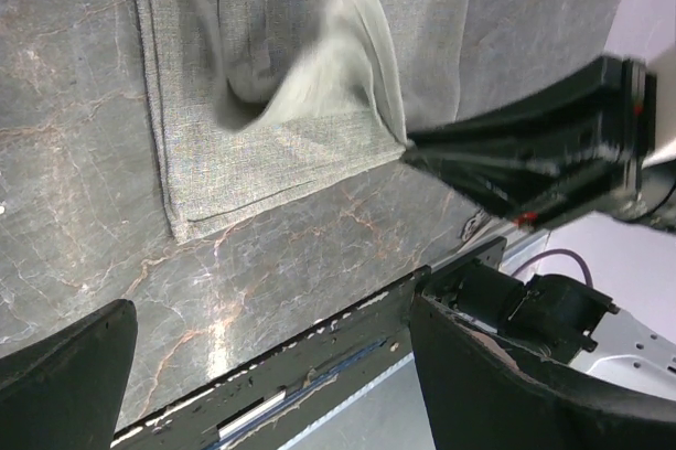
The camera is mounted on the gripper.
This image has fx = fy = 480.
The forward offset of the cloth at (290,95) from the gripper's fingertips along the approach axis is 16.8 cm.
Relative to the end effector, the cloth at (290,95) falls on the right.
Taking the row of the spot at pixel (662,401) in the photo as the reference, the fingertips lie above it.
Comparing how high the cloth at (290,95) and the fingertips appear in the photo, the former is higher.
